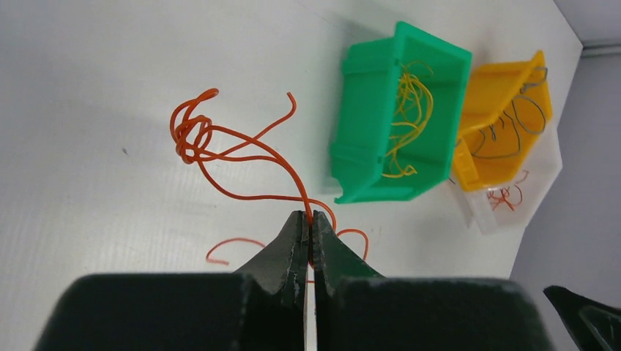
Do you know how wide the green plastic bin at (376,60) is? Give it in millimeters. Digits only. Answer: 134
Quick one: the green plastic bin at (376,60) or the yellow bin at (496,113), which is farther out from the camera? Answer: yellow bin
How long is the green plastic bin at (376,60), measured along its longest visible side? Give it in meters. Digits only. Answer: 0.193
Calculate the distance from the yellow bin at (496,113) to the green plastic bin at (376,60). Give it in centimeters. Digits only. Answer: 19.9
